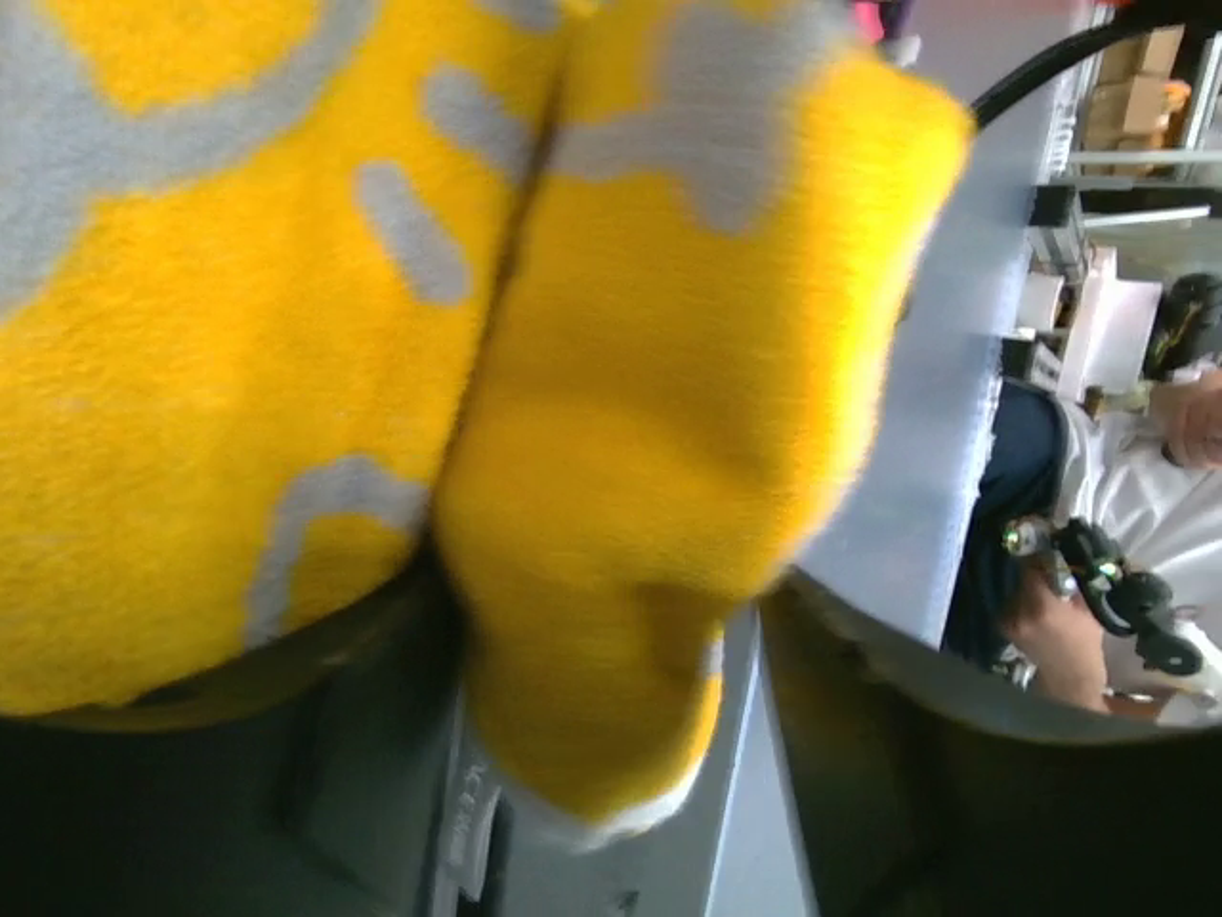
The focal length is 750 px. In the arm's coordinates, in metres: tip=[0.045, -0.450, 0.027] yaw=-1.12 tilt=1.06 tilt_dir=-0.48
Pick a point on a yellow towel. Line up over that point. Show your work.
Yellow towel: at (270, 205)
Spot straight below the gripper: (564, 549)
Offset right in the picture ~ -0.058 m
Offset up in the picture ~ 0.066 m
Picture right, in the arm's axes = (cos(yaw), sin(yaw)) = (cos(-1.12), sin(-1.12)) = (0.436, -0.900)
Picture up, in the arm's axes = (-sin(yaw), cos(yaw)) = (0.900, 0.436)
Move = offset right * picture right + offset up * picture up = -0.058 * (0.436, -0.900) + 0.066 * (0.900, 0.436) = (0.034, 0.081) m
New position = tip + move = (0.045, -0.450) + (0.034, 0.081) = (0.079, -0.369) m
Distance to move = sqrt(0.034**2 + 0.081**2) = 0.088 m
Lined up before the move (within 0.02 m)? 0.088 >= 0.02, so no
